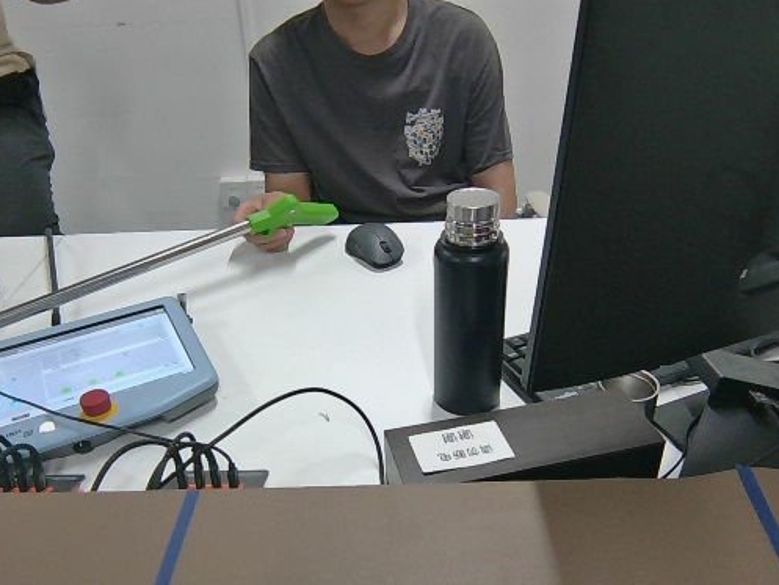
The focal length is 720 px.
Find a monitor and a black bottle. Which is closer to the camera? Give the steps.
Monitor: at (723, 137), depth ~ 46.9 cm
Black bottle: at (469, 254), depth ~ 65.7 cm
Depths: 46.9 < 65.7
Answer: monitor
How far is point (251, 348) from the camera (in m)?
0.868
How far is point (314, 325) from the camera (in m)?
0.906
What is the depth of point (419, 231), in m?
1.121
